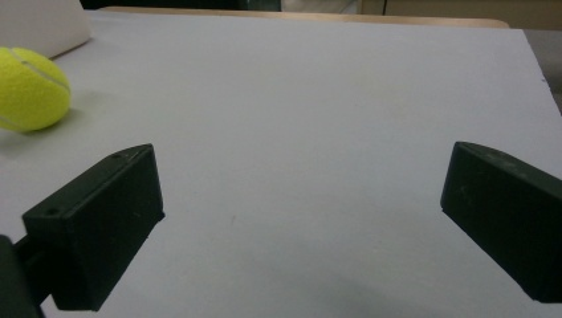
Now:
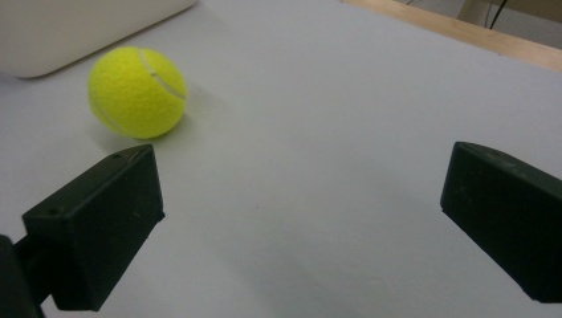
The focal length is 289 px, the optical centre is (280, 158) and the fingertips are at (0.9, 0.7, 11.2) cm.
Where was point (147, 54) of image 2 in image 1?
[18, 50]
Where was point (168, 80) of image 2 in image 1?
[42, 67]
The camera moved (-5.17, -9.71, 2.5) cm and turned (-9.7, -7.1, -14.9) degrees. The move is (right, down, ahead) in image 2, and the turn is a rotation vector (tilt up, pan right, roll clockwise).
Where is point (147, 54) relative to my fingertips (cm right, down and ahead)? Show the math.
In image 1: (18, 50)
Lens distortion: small
Corrected for the turn = (18, 50) rotated by (9.7, 7.1, 14.9) degrees = (97, -58)
Parallax in y = -58 - 54 = -112 px
Pixels from centre = -58 - 158 = -216 px
Depth = (focal length * move down - pixels from centre * move ahead) / parallax = (289 * (-9.71) - (-216) * 2.5) / (-112) = (-2806.19 - (-540)) / (-112) = -2266.19 / (-112) = 20.2 cm
Right of the camera = (x - centre x) * depth / focal length = (147 - 280) * 20.2 / 289 = -9.3 cm
Down from the camera = (y - centre y) * depth / focal length = (54 - 158) * 20.2 / 289 = -7.3 cm
From the fingertips = (right, down, depth) - fingertips = (-9.3, -7.3, 20.2) - (0.9, 0.7, 11.2) = (-10.2, -8.0, 9.0) cm
Would closing now pinch that exact spot? no
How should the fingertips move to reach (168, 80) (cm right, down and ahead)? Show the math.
In image 1: (42, 67)
Lens distortion: small
Corrected for the turn = (42, 67) rotated by (9.7, 7.1, 14.9) degrees = (116, -35)
Parallax in y = -35 - 80 = -115 px
Pixels from centre = -35 - 158 = -193 px
Depth = (focal length * move down - pixels from centre * move ahead) / parallax = (289 * (-9.71) - (-193) * 2.5) / (-115) = (-2806.19 - (-482.5)) / (-115) = -2323.69 / (-115) = 20.2 cm
Right of the camera = (x - centre x) * depth / focal length = (168 - 280) * 20.2 / 289 = -7.8 cm
Down from the camera = (y - centre y) * depth / focal length = (80 - 158) * 20.2 / 289 = -5.5 cm
From the fingertips = (right, down, depth) - fingertips = (-7.8, -5.5, 20.2) - (0.9, 0.7, 11.2) = (-8.7, -6.2, 9.0) cm
Would closing now pinch that exact spot? no
